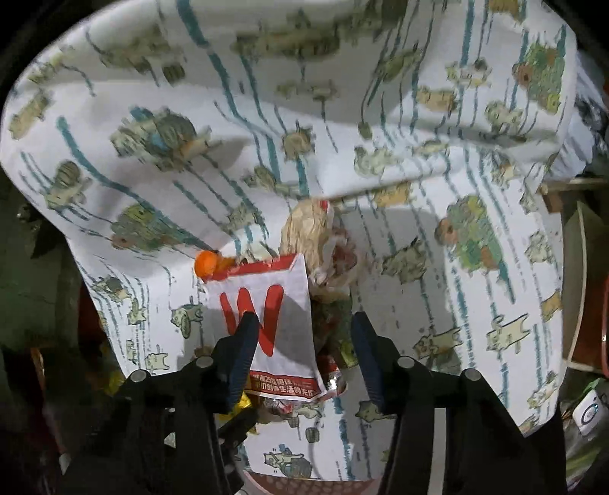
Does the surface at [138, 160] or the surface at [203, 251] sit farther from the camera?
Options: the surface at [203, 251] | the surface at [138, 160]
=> the surface at [203, 251]
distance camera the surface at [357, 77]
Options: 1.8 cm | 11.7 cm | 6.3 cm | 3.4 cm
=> 11.7 cm
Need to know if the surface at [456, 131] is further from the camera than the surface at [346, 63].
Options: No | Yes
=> Yes
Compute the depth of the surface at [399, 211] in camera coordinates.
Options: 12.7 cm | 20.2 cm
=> 20.2 cm
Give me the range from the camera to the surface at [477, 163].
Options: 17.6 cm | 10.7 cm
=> 17.6 cm
